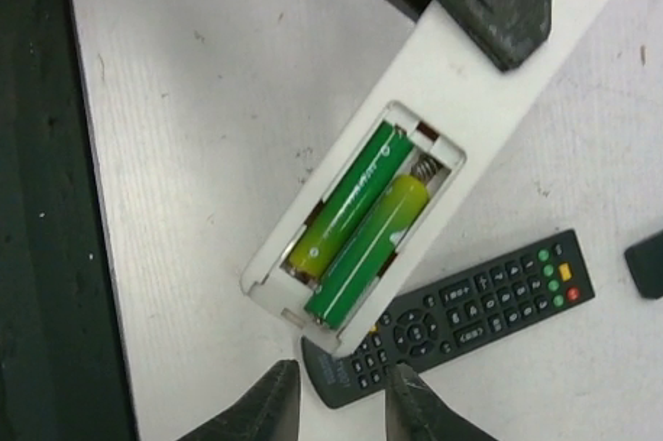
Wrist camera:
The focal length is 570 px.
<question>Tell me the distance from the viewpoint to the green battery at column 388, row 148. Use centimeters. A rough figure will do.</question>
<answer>Roughly 14 cm.</answer>
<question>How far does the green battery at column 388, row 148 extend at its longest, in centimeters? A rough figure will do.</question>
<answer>Roughly 4 cm.</answer>
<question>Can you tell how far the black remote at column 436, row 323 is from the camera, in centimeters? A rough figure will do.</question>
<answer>Roughly 33 cm.</answer>
